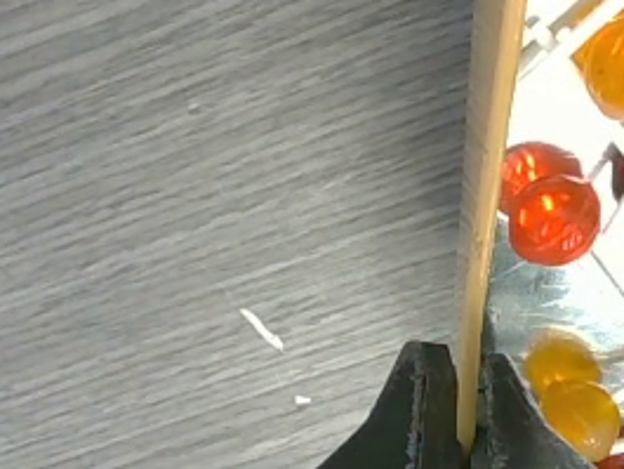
> depth of pixel column 580, row 27
A. 9 inches
B. 5 inches
B. 5 inches
> Checking: how far is pixel column 194, row 225 from my camera right now?
A. 12 inches
B. 19 inches
C. 7 inches
D. 4 inches
C. 7 inches
> What's the distance to pixel column 401, row 380 from the camera position?
A. 7 inches
B. 5 inches
C. 11 inches
B. 5 inches
> Between pixel column 137, row 24 and pixel column 580, row 27, what's the distance?
A. 6 inches
B. 1 inch
C. 3 inches
D. 13 inches
C. 3 inches
> i need the depth for pixel column 184, row 357
A. 11 inches
B. 5 inches
C. 17 inches
D. 8 inches
D. 8 inches
> Find the distance between pixel column 78, row 114 and the camera.
A. 15 inches
B. 7 inches
B. 7 inches
